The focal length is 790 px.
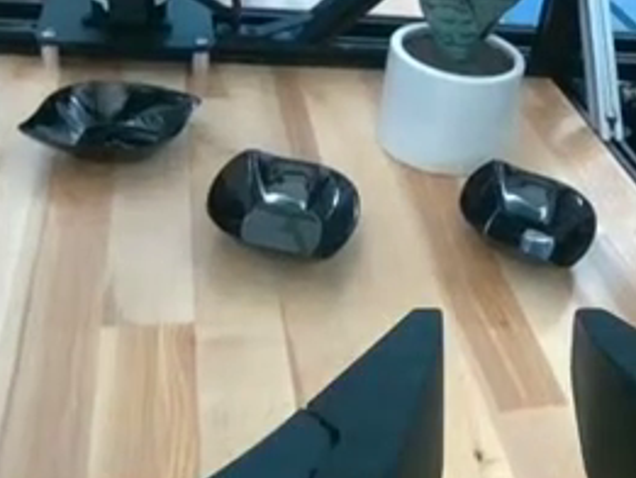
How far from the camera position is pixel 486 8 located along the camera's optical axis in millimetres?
494

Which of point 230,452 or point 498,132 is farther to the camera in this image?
point 498,132

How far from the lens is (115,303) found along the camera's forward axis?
418 millimetres

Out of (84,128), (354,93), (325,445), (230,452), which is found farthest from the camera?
(354,93)

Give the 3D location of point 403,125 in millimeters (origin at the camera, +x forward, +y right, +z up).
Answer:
(537, 60, 78)

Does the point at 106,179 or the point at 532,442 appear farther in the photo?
the point at 106,179

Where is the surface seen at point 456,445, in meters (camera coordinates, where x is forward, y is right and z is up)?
(0.359, 0.064, -0.094)

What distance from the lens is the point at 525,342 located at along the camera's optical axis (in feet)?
1.363

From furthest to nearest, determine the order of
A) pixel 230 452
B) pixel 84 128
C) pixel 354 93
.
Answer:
pixel 354 93
pixel 84 128
pixel 230 452

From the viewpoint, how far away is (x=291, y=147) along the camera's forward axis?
1.816 feet

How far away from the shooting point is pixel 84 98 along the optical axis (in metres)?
0.515

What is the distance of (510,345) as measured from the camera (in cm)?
41.3

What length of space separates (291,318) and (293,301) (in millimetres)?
13

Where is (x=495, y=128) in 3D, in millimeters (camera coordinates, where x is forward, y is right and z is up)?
(531, 123, 76)

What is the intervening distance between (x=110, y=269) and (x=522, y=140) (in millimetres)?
322

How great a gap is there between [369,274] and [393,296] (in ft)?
0.072

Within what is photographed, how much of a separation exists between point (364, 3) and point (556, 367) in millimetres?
367

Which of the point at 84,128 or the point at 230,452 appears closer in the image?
the point at 230,452

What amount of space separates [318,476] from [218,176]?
410 mm

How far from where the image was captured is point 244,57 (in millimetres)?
648

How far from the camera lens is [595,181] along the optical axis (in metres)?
0.557

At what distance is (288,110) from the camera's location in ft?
1.954

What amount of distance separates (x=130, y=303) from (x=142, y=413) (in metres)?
0.072
